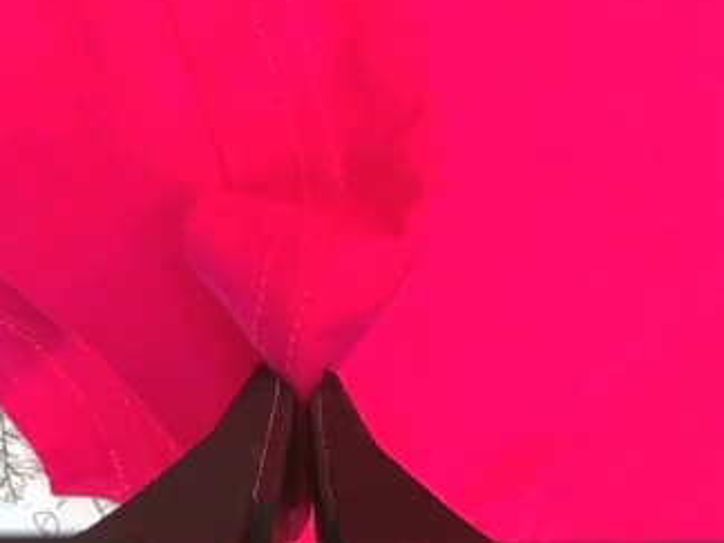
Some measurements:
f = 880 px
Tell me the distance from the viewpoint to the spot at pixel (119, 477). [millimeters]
230
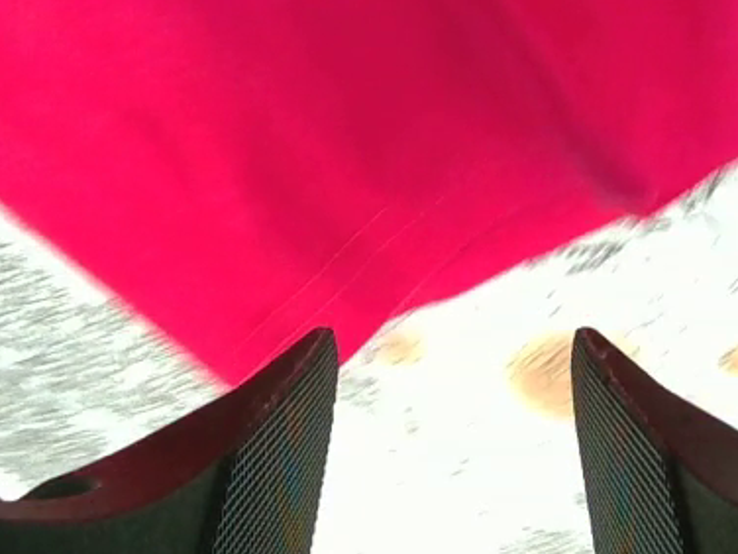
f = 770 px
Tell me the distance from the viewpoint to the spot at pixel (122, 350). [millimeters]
230
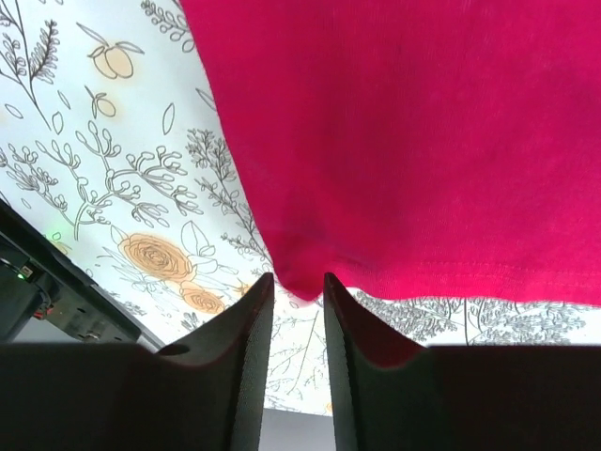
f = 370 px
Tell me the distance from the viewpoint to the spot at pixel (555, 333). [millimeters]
170
